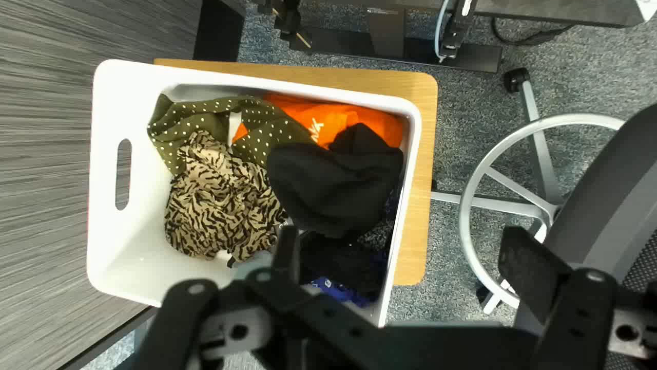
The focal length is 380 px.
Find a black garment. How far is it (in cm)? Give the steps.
Pixel: (339, 260)
Opposite edges: (336, 281), (347, 239)
Apparent size = sqrt((347 - 336)^2 + (281 - 239)^2) = 43 px
Real size: about 6.1 cm
Depth = focal length * real size / apparent size = 380 * 6.1 / 43 = 53.9 cm
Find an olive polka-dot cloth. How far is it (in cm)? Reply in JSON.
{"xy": [183, 117], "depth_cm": 53.7}
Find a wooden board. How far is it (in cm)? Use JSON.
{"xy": [409, 85], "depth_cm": 52.8}
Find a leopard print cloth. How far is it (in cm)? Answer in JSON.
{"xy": [224, 215], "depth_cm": 54.3}
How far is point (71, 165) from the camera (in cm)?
76.5
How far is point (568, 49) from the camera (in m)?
1.075
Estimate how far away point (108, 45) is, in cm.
77.6
